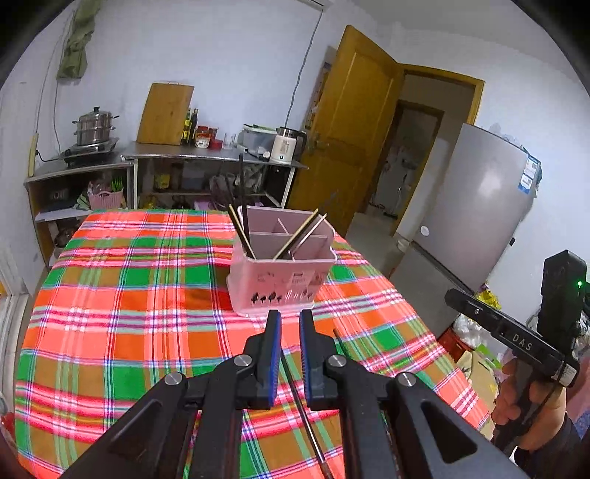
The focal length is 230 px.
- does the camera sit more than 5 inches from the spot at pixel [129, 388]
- Yes
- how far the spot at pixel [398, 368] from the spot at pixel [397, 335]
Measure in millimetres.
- 77 millimetres
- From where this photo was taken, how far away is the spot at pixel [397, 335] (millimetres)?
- 386 millimetres
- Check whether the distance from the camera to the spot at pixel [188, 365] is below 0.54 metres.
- Yes
